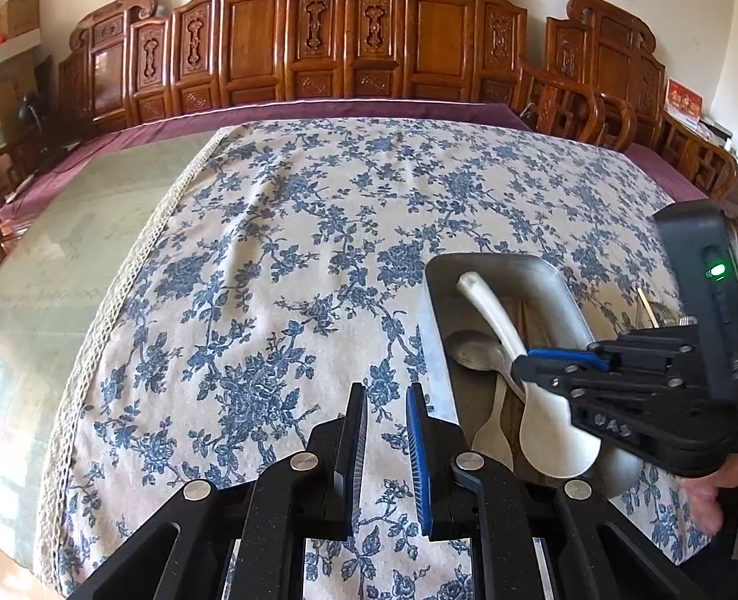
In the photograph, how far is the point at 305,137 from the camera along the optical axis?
1.851 feet

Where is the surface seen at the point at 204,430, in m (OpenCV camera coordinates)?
(-0.122, 0.094, 0.225)

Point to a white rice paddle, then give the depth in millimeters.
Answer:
(551, 433), 193 millimeters

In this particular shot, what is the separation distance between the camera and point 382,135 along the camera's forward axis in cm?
58.6

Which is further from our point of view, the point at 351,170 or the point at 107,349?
the point at 351,170

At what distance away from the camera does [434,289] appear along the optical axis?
295mm

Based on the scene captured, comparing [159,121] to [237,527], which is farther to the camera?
[159,121]

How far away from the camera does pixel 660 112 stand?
1.070 meters

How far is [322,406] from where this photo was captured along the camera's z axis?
0.802ft

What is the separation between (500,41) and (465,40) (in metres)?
0.147

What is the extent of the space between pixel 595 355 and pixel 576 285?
19.0cm

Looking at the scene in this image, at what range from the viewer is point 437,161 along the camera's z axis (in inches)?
20.41

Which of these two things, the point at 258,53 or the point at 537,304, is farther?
the point at 258,53

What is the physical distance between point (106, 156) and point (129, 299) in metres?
0.599

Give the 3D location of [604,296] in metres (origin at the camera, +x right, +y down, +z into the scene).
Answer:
(0.261, -0.005, 0.328)

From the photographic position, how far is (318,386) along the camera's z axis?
0.841 feet

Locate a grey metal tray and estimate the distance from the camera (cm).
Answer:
(563, 284), 26.2 cm

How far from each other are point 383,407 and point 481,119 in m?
1.100

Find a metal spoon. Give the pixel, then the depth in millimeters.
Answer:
(474, 350), 275 millimeters

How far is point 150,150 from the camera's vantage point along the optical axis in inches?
23.43
